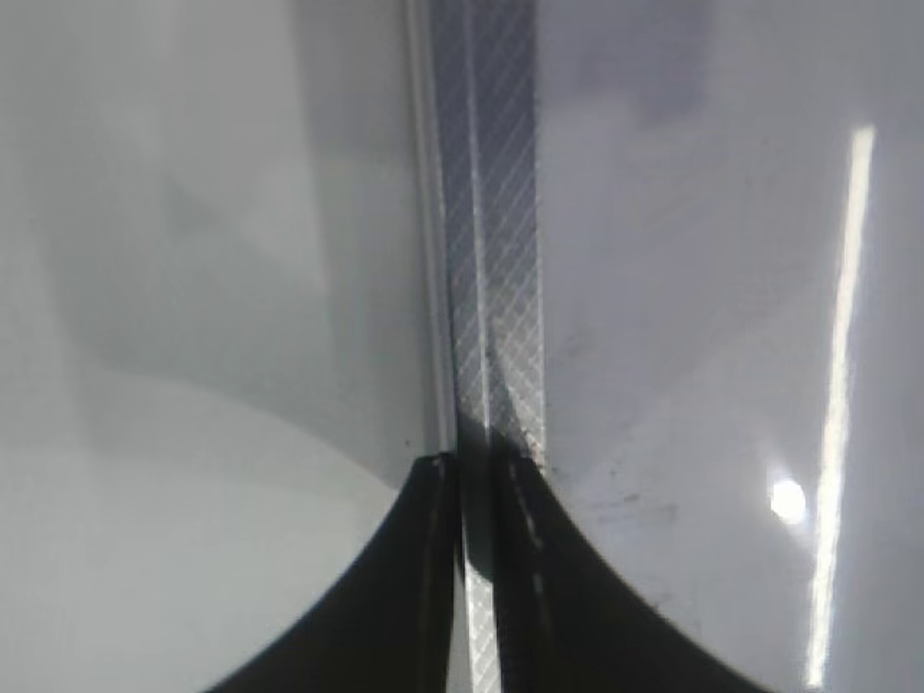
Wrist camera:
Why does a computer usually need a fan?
A fan moves air over the parts to carry away heat so they don't overheat.
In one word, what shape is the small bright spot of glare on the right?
Round
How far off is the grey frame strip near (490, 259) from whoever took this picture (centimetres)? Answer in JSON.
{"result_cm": 10.1}
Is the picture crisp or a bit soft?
A bit soft and blurry
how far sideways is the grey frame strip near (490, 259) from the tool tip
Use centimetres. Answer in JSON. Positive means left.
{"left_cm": -0.2}
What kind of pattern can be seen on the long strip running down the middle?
Fine diagonal lines
